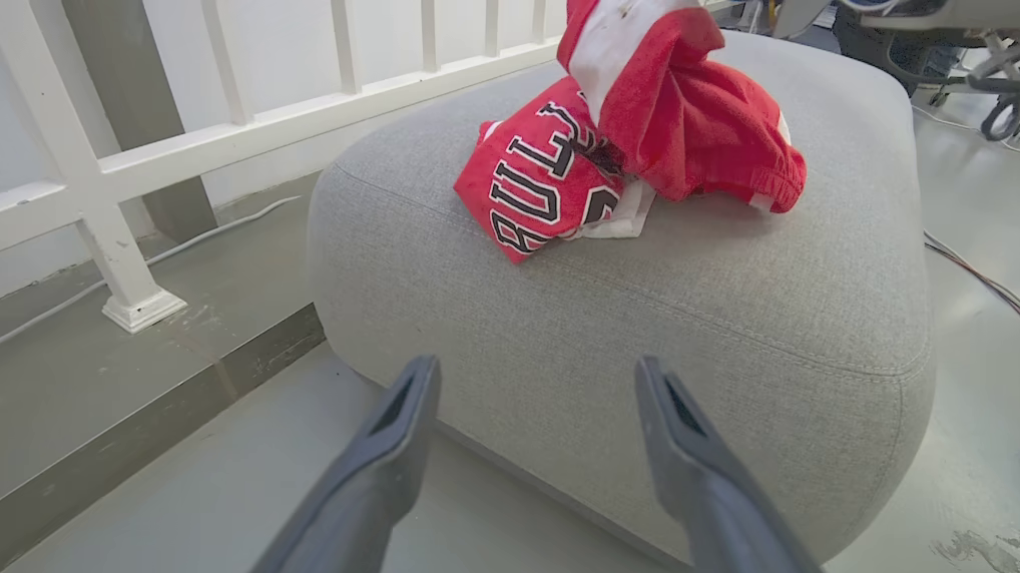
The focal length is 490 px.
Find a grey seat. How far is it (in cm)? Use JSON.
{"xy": [782, 291], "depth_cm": 32.3}
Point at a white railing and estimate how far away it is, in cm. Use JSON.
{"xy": [81, 181], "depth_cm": 49.4}
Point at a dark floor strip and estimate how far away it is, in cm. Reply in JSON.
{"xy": [81, 500], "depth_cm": 48.4}
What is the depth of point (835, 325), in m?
0.310
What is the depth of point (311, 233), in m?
0.466
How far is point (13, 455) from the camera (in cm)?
45.1
